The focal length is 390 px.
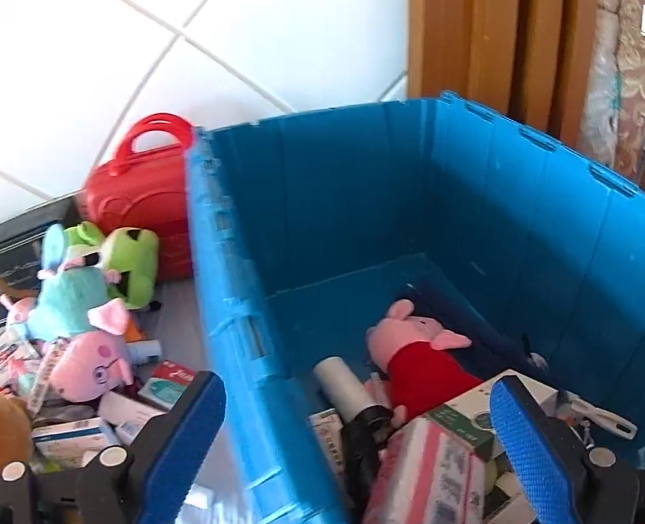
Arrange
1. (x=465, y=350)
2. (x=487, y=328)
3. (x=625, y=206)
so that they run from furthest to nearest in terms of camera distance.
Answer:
1. (x=487, y=328)
2. (x=465, y=350)
3. (x=625, y=206)

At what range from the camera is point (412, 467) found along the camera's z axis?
0.242 metres

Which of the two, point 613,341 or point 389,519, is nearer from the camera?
point 389,519

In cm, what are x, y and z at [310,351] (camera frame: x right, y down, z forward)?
(-1.8, 12.5, 52.9)

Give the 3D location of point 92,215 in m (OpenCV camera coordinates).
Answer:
(-0.379, -0.078, 0.550)

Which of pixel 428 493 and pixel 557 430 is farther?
pixel 428 493

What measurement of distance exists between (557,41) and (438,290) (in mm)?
606

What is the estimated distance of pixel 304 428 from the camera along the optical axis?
14.4 centimetres

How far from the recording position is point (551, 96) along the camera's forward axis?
69.1cm

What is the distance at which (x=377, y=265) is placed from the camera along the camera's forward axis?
66.7 centimetres

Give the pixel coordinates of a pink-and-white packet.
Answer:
(431, 489)

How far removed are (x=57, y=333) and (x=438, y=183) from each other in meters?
0.602

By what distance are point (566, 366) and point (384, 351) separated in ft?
0.776

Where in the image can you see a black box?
(4, 263)

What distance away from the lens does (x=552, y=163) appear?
0.374m

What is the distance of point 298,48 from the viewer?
64.5 centimetres

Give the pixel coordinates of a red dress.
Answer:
[419,351]

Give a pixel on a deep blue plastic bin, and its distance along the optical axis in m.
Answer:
(482, 201), 0.510 m

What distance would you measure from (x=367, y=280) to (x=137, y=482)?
1.924 feet

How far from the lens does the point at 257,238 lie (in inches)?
22.35

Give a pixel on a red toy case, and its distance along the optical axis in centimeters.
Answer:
[142,194], 55.4 centimeters

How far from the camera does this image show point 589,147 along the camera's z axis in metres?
0.773
